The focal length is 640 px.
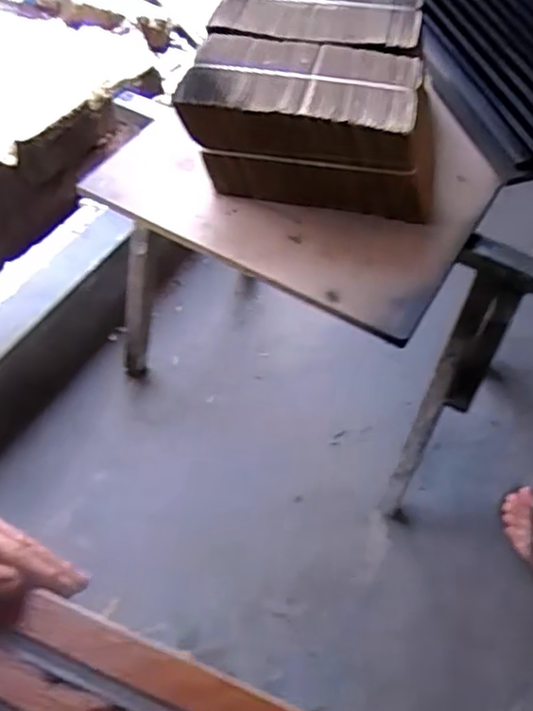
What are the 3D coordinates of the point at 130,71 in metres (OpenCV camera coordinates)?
(-0.470, -0.986, 2.197)

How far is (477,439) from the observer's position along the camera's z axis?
1340mm

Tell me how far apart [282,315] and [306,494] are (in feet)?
1.399

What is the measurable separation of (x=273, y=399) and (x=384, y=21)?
789 mm

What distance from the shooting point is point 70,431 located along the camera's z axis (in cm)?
143.1

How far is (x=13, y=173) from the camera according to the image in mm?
1745

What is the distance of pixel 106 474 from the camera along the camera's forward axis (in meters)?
1.376

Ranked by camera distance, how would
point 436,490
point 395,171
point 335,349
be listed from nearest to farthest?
point 395,171
point 436,490
point 335,349

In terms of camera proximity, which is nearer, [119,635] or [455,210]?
[119,635]

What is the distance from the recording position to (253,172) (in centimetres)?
89.3

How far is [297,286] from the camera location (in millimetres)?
844

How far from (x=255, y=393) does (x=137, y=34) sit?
141.8 centimetres

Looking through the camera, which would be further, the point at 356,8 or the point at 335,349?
the point at 335,349

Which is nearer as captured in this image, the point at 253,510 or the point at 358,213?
the point at 358,213

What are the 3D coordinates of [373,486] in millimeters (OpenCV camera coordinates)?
(218, 264, 1300)

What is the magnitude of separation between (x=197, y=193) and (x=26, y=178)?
3.245 feet

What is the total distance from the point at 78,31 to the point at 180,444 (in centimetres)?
163.3

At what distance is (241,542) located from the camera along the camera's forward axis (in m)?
1.260

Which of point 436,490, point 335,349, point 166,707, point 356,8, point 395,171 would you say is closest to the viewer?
point 166,707

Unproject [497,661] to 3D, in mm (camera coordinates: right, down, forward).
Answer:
(398, 525, 1106)

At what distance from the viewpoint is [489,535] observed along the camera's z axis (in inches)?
49.05

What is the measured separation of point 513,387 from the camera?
1357 millimetres

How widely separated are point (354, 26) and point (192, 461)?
893 millimetres
